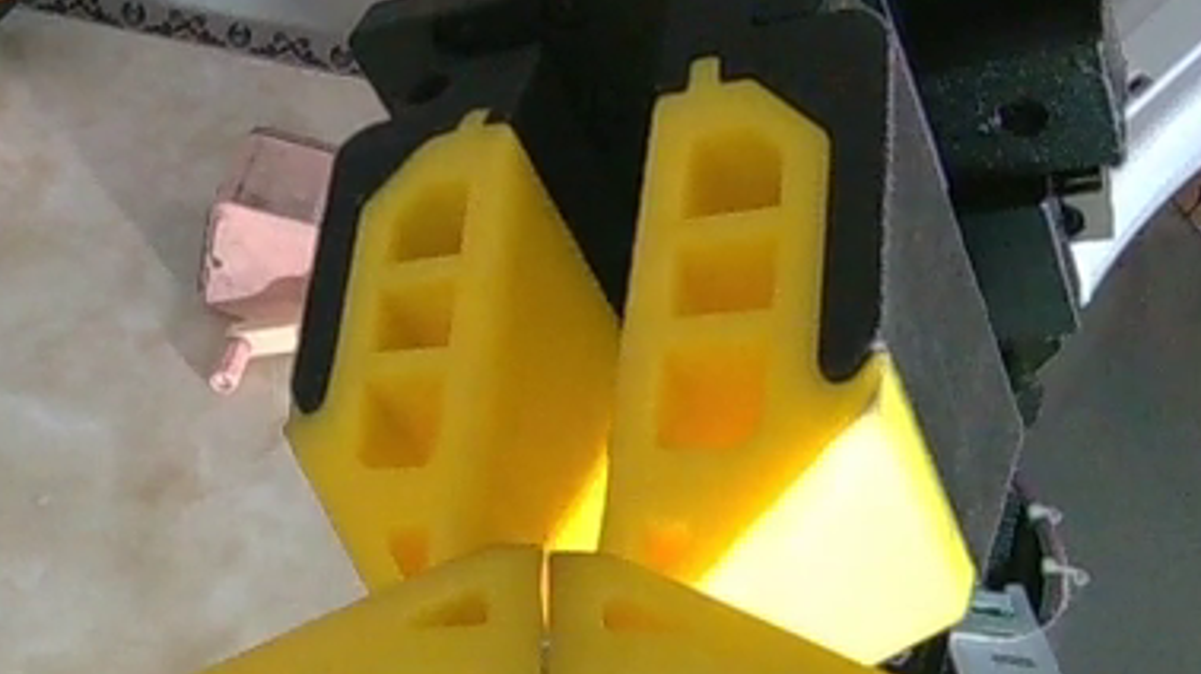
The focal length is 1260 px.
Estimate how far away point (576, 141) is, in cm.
15.7
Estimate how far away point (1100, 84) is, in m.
0.145
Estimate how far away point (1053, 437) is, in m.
0.561
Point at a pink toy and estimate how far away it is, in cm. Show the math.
Pixel: (255, 243)
Edges: (231, 388), (281, 136)
Size in the image = sqrt((281 - 231)^2 + (388 - 136)^2) = 257 px
Real size: about 10.0 cm
Depth = focal length * real size / size in the image = 1260 * 10.0 / 257 = 49.0 cm
